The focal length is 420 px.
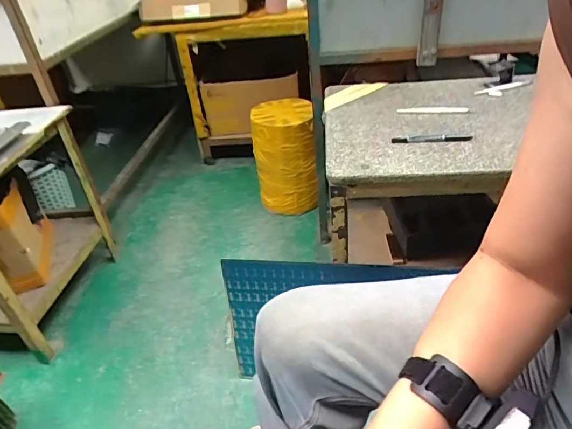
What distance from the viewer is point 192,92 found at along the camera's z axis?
166.2cm

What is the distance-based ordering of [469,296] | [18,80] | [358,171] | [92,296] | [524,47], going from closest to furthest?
[469,296] → [358,171] → [524,47] → [18,80] → [92,296]

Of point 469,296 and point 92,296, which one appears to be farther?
point 92,296

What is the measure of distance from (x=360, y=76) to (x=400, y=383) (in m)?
1.446

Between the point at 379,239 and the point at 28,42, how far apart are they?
99.5 centimetres

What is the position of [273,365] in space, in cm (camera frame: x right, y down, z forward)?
(-1.5, 18.4, 51.4)

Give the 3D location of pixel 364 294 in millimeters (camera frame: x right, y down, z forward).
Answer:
(96, 98, 516)

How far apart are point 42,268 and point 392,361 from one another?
3.075ft

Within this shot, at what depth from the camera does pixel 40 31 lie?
1.027 m

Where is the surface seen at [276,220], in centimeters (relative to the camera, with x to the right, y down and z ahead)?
(-3.2, 1.9, 143.9)

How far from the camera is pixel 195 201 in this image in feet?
5.129

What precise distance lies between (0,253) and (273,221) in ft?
2.559

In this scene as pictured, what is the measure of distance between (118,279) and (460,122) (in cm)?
100.9

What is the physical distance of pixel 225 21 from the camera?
5.221 feet

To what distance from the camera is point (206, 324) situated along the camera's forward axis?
1.092 metres

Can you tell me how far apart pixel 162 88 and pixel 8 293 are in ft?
5.073

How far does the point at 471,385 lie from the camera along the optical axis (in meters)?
0.311

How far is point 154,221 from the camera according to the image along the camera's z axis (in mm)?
1491

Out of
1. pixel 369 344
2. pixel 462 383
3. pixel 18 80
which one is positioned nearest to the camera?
pixel 462 383

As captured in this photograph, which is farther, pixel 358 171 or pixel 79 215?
pixel 79 215

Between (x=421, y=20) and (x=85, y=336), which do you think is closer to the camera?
(x=421, y=20)

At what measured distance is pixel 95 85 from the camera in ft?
6.745

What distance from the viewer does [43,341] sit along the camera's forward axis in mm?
1013
